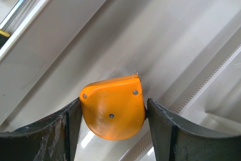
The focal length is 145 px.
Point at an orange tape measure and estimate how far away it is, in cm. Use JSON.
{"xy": [114, 107], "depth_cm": 12.7}
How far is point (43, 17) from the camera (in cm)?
7.9
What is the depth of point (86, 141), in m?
0.178
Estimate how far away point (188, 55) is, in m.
0.168
